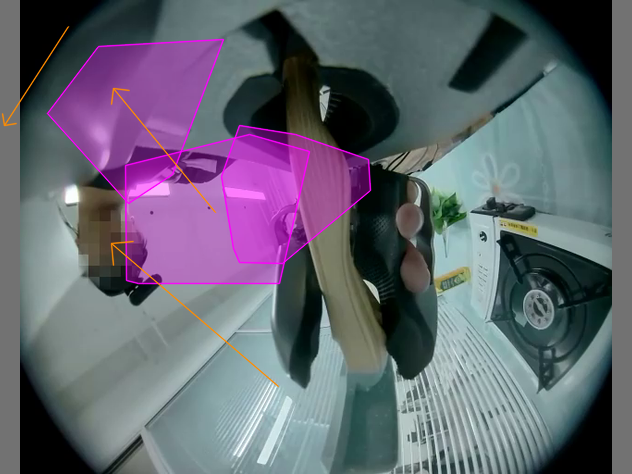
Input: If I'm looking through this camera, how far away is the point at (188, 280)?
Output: ~154cm
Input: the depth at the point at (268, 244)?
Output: ~340cm
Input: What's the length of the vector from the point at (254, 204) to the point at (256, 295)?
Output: ~249cm
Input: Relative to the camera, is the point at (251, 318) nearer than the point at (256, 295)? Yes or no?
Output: Yes
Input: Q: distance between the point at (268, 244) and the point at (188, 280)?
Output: ~201cm
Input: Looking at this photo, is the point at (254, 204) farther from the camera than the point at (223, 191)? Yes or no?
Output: Yes
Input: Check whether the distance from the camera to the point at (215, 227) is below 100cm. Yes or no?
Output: No
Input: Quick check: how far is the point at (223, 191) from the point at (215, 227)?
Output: ~67cm
